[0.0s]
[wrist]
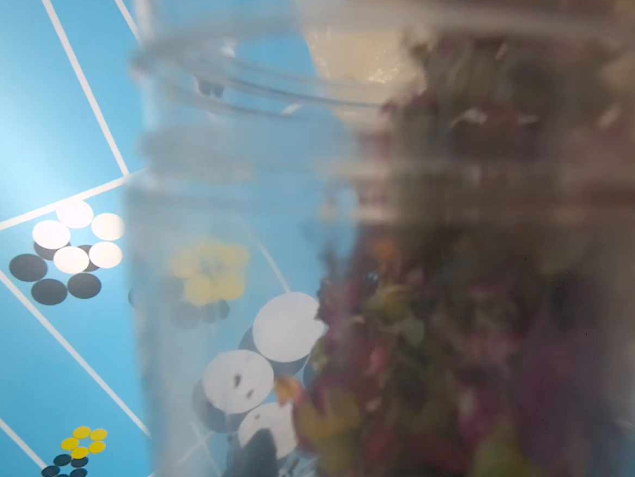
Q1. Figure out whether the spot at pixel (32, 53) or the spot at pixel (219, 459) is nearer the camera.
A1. The spot at pixel (219, 459)

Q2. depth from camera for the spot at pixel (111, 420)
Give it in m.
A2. 0.462 metres

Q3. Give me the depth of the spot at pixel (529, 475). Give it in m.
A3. 0.069 metres

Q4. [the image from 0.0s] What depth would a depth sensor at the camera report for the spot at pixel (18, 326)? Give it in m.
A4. 0.398 metres

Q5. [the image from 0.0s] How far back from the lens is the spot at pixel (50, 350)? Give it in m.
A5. 0.414 metres

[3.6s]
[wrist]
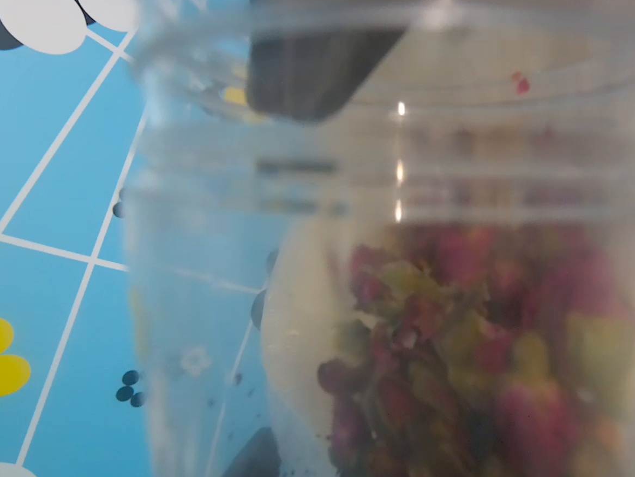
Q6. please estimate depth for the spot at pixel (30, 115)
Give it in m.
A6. 0.365 metres

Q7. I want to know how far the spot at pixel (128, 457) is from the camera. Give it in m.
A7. 0.429 metres

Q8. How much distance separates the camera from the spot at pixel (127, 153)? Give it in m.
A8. 0.400 metres

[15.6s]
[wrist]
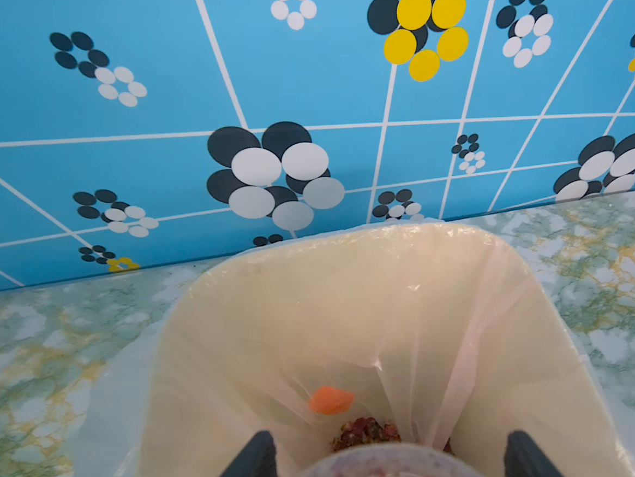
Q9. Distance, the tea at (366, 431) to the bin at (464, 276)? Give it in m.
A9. 0.202 metres

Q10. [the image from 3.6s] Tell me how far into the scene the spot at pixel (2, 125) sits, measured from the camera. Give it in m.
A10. 0.358 metres

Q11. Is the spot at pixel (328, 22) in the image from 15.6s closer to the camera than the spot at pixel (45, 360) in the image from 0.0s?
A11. Yes

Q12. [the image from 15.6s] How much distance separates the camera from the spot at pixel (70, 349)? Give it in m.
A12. 0.487 metres

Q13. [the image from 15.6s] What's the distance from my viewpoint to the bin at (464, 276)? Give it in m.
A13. 0.224 metres

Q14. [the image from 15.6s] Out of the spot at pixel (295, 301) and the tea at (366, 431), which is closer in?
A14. The spot at pixel (295, 301)

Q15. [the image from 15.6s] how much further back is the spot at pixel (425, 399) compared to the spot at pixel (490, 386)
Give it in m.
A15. 0.048 metres

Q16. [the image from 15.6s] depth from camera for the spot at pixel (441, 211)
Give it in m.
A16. 0.561 metres

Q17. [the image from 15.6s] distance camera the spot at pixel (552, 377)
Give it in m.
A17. 0.176 metres

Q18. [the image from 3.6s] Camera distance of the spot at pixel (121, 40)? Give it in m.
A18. 0.391 metres

